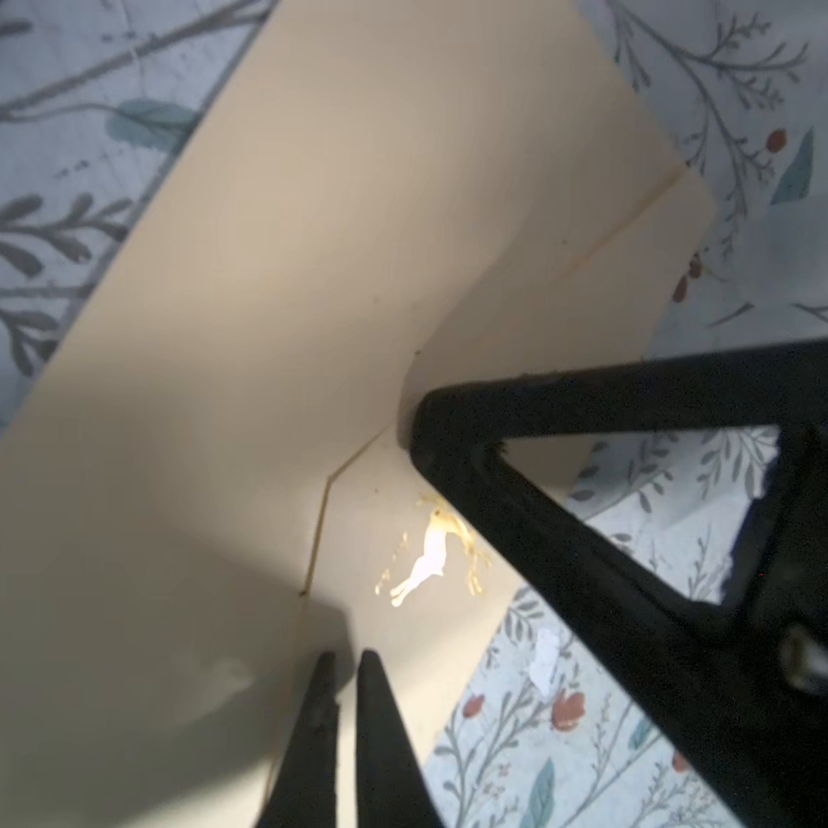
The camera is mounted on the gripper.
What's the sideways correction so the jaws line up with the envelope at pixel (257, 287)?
1.5 cm left
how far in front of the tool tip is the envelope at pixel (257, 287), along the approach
2.5 cm
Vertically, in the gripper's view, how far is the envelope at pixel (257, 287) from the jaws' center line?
6.9 cm up
